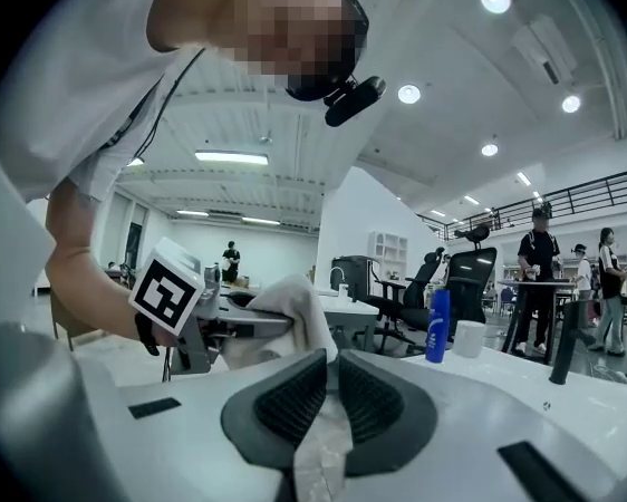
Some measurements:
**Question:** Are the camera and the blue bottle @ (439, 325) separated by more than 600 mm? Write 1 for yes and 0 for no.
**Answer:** 0

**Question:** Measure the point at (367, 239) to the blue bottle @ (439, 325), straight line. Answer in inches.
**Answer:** 145.7 in.

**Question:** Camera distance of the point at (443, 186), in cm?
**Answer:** 592.4 cm.

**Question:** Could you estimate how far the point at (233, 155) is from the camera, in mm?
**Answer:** 2376 mm.

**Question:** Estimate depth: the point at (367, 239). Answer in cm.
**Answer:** 386.2 cm.

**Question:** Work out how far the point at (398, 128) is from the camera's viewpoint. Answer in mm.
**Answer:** 4104 mm.

